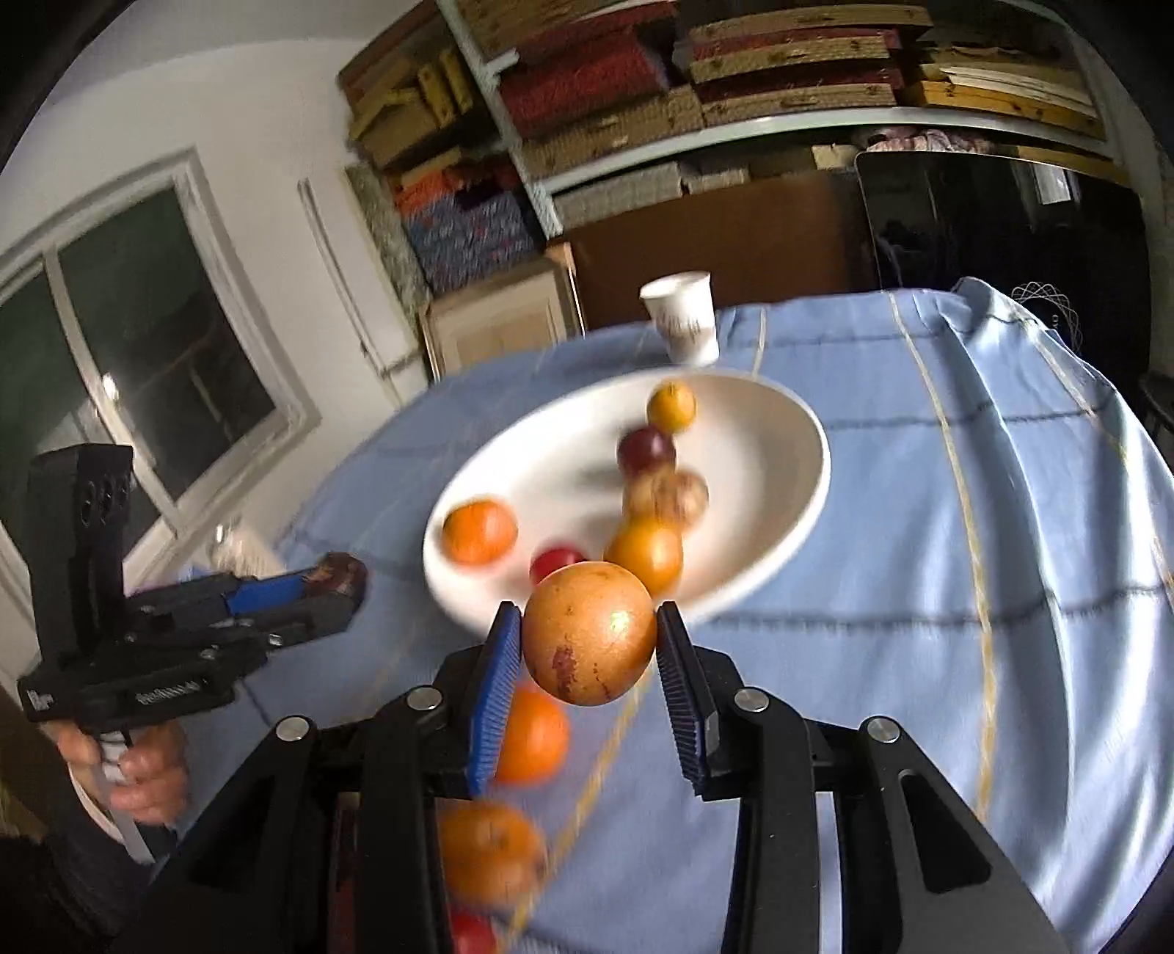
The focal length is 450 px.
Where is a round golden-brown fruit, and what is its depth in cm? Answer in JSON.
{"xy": [588, 621], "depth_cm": 11.0}
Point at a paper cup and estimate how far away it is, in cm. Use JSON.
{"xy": [679, 303], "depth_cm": 39.8}
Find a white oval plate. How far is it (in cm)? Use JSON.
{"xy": [756, 442], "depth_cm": 28.4}
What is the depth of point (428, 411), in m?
0.626
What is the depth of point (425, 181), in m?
1.284
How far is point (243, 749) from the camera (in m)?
0.223
